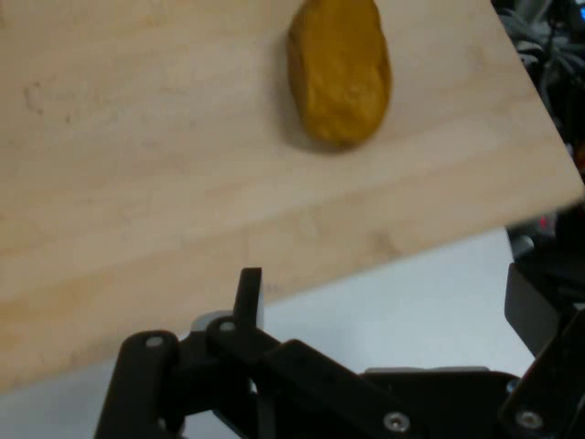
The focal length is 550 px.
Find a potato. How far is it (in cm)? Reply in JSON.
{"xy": [340, 69], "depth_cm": 30.8}
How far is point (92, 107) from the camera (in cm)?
32.6
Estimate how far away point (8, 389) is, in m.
0.27
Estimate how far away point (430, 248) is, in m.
0.31
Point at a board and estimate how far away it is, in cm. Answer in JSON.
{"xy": [137, 183], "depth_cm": 31.2}
